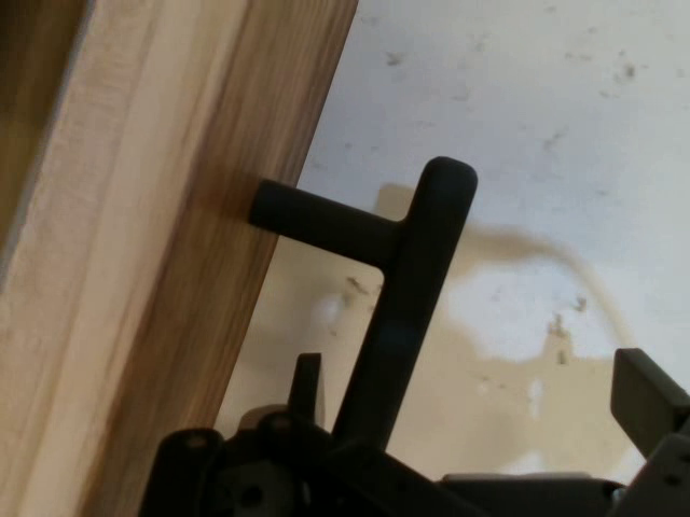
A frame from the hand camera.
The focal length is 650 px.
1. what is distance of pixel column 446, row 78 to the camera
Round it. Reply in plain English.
From the lens, pixel column 446, row 78 is about 24 cm away.
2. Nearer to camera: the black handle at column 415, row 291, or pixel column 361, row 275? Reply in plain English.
Comparing the black handle at column 415, row 291 and pixel column 361, row 275, the smaller distance from the camera belongs to the black handle at column 415, row 291.
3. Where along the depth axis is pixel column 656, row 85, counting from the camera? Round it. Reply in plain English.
Pixel column 656, row 85 has a depth from the camera of 23 cm.
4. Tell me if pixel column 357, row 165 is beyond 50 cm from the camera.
no
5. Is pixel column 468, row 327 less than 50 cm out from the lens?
yes
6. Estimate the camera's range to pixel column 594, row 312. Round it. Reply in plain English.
Along the camera's viewing axis, pixel column 594, row 312 is 24 cm out.
